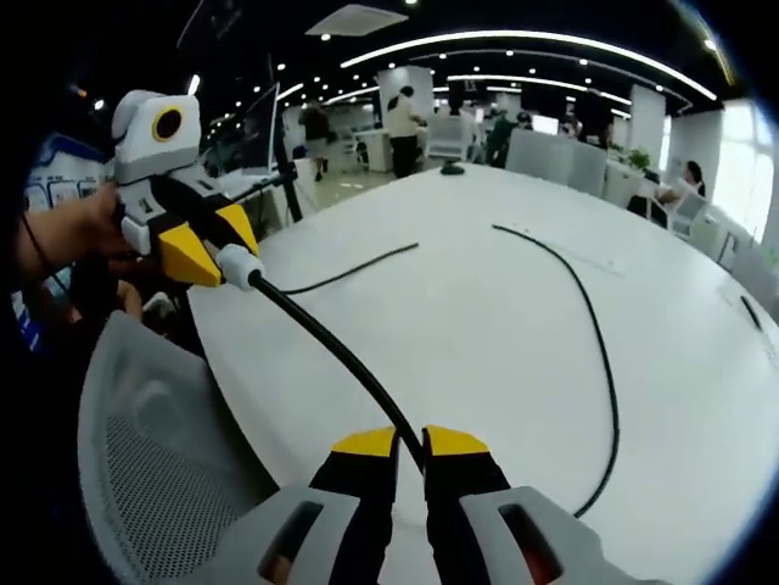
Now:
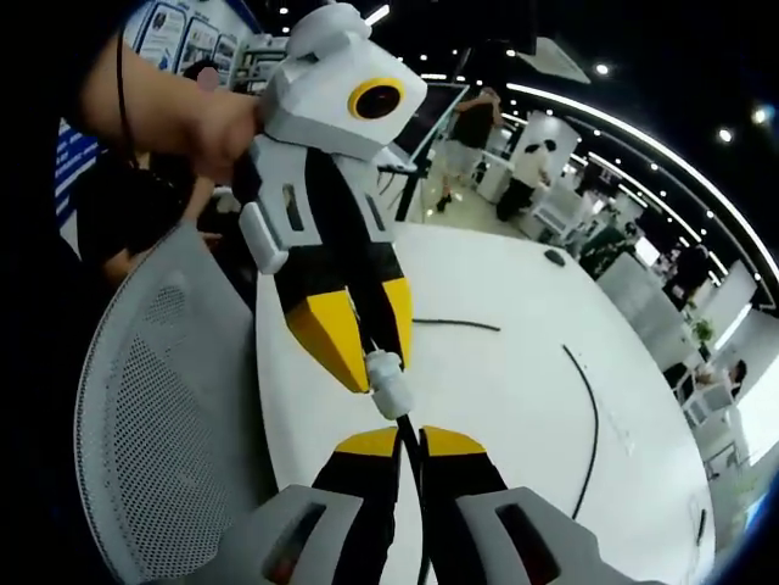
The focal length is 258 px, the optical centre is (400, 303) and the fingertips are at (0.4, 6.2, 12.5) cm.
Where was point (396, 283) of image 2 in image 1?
[228, 208]
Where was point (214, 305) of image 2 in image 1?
[167, 363]
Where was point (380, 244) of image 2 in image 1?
[210, 196]
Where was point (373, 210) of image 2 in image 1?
[203, 184]
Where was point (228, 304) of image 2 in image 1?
[178, 358]
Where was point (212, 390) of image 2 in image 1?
[197, 439]
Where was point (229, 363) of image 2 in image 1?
[201, 407]
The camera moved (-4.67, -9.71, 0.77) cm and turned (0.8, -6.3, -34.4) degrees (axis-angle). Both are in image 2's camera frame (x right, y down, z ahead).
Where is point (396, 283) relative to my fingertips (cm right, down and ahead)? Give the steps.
In image 1: (228, 208)
Lens distortion: too large to triangulate
Estimated depth ~ 13.5 cm
Right of the camera = (x - centre x) * depth / focal length = (396 - 400) * 13.5 / 258 = -0.2 cm
Down from the camera = (y - centre y) * depth / focal length = (283 - 303) * 13.5 / 258 = -1.0 cm
Offset = (right, down, depth) - fingertips = (-0.2, -1.0, 13.5) - (0.4, 6.2, 12.5) = (-0.6, -7.2, 1.0) cm
Between the fingers? no
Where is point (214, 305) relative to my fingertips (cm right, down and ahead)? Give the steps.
In image 1: (167, 363)
Lens distortion: too large to triangulate
Estimated depth ~ 24.0 cm
Right of the camera ~ -21.3 cm
Down from the camera ~ 0.2 cm
Offset = (right, down, depth) - fingertips = (-21.3, 0.2, 24.0) - (0.4, 6.2, 12.5) = (-21.7, -6.0, 11.5) cm
Between the fingers? no
